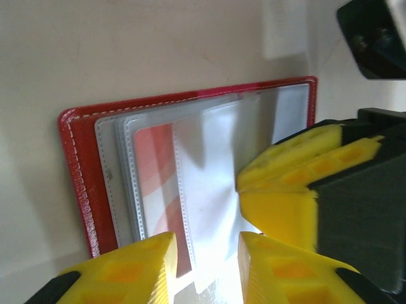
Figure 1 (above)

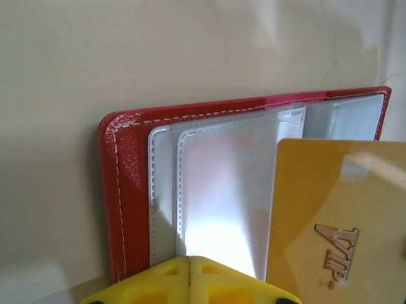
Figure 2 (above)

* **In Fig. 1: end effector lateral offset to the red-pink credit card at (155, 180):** Left 2.3 cm.
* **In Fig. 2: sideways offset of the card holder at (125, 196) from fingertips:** Left 1.7 cm.
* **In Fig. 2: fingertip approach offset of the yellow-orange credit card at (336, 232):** 1.4 cm.
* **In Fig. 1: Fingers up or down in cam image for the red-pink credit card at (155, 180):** Up.
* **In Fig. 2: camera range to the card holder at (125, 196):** 7.1 cm.
